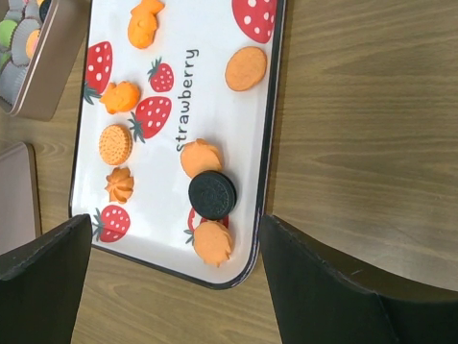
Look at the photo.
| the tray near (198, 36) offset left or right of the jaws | Right 0.024 m. |
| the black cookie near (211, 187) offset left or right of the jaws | Right 0.033 m. |
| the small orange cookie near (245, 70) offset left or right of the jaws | Right 0.064 m. |
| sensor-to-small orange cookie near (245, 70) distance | 0.341 m. |
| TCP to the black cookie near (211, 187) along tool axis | 0.117 m. |
